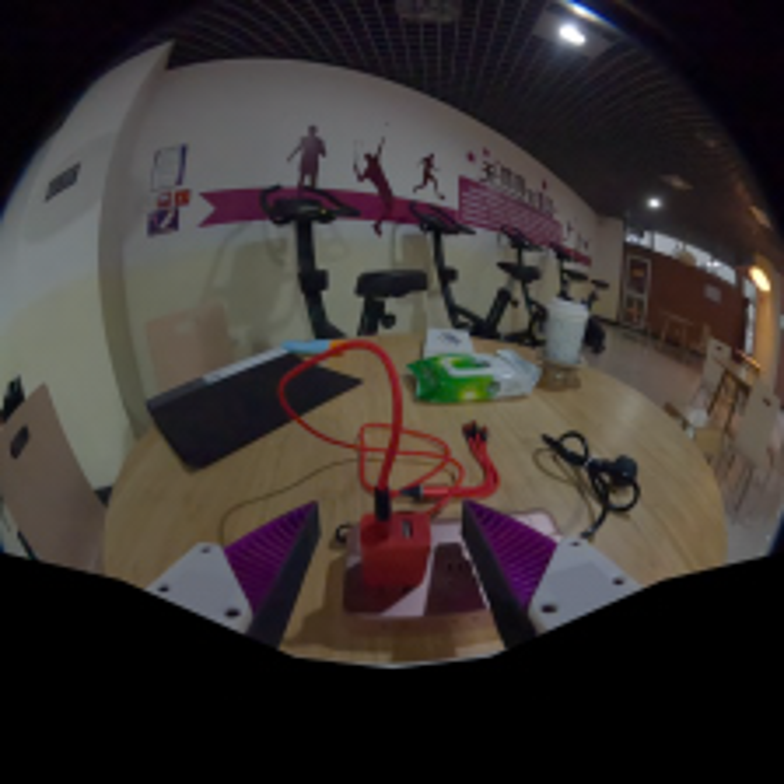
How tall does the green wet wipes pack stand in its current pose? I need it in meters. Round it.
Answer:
I'd say 0.05 m.
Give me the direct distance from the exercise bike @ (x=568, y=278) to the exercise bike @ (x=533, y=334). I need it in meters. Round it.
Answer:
Estimated: 0.77 m.
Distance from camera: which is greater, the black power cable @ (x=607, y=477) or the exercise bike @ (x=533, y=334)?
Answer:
Farther: the exercise bike
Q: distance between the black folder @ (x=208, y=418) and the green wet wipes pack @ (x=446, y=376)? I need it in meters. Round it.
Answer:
Best guess: 0.36 m.
